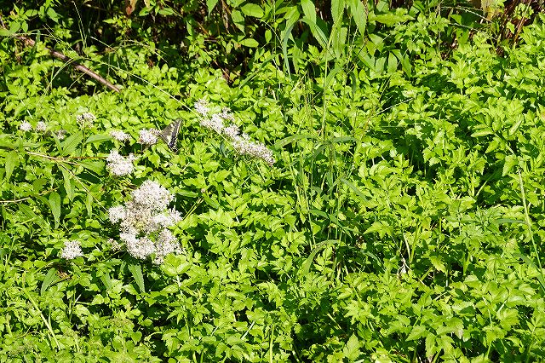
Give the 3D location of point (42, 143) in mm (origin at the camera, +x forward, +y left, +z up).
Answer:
(3021, 1040, 171)

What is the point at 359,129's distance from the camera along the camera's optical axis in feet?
10.8

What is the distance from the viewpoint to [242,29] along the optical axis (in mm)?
3951

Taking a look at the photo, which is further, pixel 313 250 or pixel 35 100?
pixel 35 100

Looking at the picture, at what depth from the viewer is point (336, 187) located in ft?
10.0

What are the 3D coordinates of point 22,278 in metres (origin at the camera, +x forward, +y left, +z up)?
(2.70, 1.01, -0.39)

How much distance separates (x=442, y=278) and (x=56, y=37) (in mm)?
2985

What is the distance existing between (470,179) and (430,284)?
0.56 metres

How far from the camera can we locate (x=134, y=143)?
3486mm

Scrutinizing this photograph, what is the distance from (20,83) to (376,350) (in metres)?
2.75

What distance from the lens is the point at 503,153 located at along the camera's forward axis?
306 cm

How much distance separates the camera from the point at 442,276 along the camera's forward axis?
9.03 feet

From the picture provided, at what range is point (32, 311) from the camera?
2.57m

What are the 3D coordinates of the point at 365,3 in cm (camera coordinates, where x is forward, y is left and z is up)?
(382, -53, 101)

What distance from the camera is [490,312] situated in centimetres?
220

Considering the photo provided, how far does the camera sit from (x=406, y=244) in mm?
2684

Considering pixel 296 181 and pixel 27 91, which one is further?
pixel 27 91

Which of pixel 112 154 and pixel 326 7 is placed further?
pixel 326 7

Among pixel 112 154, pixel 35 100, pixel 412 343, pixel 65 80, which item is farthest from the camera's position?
pixel 65 80

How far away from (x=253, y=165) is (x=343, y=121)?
0.60 metres

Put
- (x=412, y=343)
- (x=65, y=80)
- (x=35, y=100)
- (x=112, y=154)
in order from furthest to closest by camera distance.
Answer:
(x=65, y=80)
(x=35, y=100)
(x=112, y=154)
(x=412, y=343)

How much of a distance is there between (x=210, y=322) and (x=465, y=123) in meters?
1.58

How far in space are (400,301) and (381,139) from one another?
1.26 m
